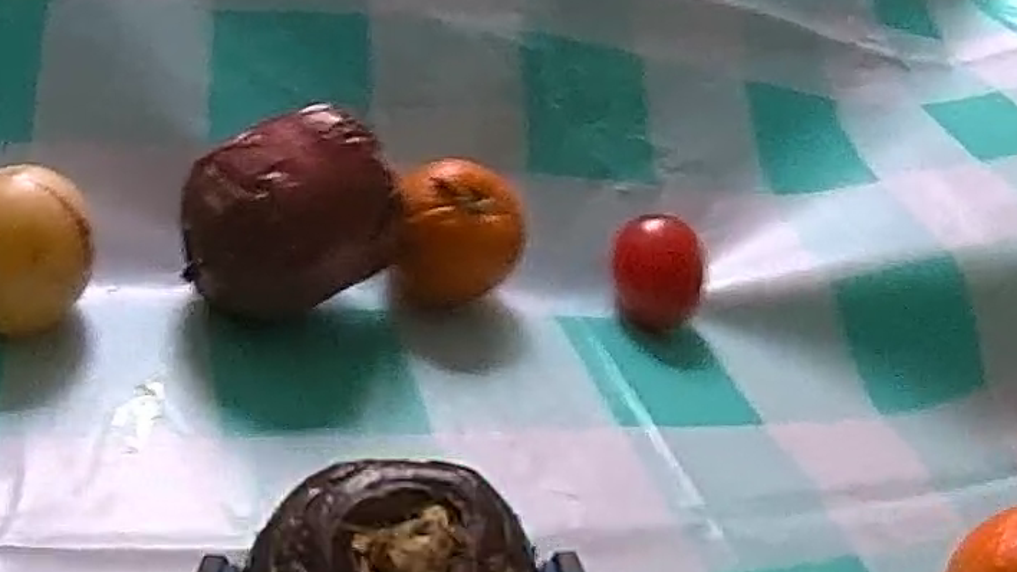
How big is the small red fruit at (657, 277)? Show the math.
Physical size ≈ 4.2 cm
Edge pixels: (657, 214), (657, 337)
Size in pixels = 337 - 214 = 123 px
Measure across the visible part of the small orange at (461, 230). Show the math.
Physical size ≈ 4.6 cm
Edge pixels: (456, 310), (466, 159)
Size in pixels = sqrt((466 - 456)^2 + (310 - 159)^2) = 151 px
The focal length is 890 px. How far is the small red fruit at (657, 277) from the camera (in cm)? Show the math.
Depth = focal length * physical size / size in pixels = 890 * 4.2 / 123 = 30.4 cm
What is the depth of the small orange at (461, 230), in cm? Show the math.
Depth = focal length * physical size / size in pixels = 890 * 4.6 / 151 = 27.1 cm
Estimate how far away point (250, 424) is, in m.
0.222
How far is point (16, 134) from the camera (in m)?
0.258
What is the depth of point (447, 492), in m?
0.119
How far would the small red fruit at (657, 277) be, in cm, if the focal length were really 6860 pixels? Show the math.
Depth = focal length * physical size / size in pixels = 6860 * 4.2 / 123 = 234.2 cm
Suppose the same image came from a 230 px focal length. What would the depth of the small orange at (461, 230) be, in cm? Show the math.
Depth = focal length * physical size / size in pixels = 230 * 4.6 / 151 = 7.0 cm
